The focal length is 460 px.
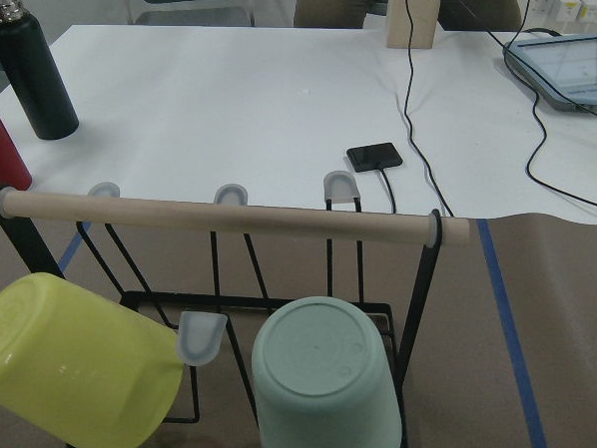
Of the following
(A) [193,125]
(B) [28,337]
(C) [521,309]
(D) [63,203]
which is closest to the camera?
(B) [28,337]

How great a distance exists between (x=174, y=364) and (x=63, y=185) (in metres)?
0.528

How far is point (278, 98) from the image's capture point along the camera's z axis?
0.835 meters

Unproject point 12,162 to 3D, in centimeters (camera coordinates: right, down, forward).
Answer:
(-39.4, -8.5, 63.2)

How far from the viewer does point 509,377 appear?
353mm

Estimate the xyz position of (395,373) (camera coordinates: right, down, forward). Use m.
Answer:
(0.071, 0.109, 0.339)

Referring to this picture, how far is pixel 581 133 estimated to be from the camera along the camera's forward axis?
0.745 metres

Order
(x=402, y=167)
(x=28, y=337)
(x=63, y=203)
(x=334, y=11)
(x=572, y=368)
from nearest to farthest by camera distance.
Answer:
1. (x=28, y=337)
2. (x=63, y=203)
3. (x=572, y=368)
4. (x=402, y=167)
5. (x=334, y=11)

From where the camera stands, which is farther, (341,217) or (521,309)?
(521,309)

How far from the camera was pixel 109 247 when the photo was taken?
452 mm

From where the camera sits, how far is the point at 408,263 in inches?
16.96

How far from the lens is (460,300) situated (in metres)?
0.401

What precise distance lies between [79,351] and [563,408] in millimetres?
325

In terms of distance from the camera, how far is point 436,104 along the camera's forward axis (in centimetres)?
81.2

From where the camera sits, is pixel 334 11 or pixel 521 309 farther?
pixel 334 11

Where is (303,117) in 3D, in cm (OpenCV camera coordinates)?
(0.9, -18.2, 78.9)

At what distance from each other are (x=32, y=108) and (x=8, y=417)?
533 mm

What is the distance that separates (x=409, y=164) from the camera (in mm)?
697

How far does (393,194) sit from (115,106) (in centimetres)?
52.3

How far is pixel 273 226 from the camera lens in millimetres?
230

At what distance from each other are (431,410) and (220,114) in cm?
61.2

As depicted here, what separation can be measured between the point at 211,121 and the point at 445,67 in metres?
0.471

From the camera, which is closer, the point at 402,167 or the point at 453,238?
the point at 453,238
